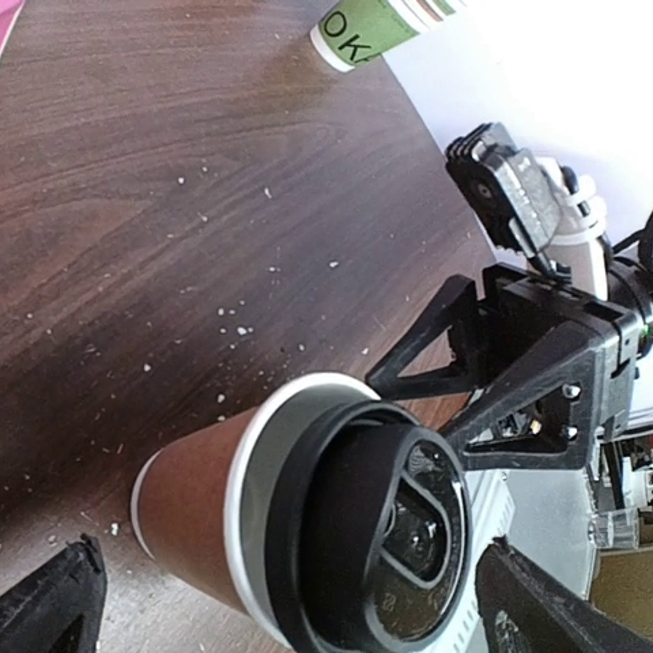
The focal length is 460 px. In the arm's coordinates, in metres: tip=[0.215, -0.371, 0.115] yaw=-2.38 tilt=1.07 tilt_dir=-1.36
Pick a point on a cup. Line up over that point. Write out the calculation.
Cup: at (202, 493)
Going straight down, the gripper lands at: (247, 568)
Gap right in the picture ≈ -0.002 m
Gap up in the picture ≈ 0.020 m
Picture right, in the arm's axes = (cos(yaw), sin(yaw)) = (cos(-2.38), sin(-2.38)) = (-0.724, -0.690)
Picture up, in the arm's axes = (-sin(yaw), cos(yaw)) = (0.690, -0.724)
Move = gap right · picture right + gap up · picture up = -0.002 · (-0.724, -0.690) + 0.020 · (0.690, -0.724) = (0.015, -0.013) m
Target = tip + move = (0.215, -0.371) + (0.015, -0.013) = (0.230, -0.384) m
Distance to move = √(0.015² + (-0.013)²) = 0.01985 m
Lined up already (within 0.02 m)? 0.01985 < 0.02, so yes
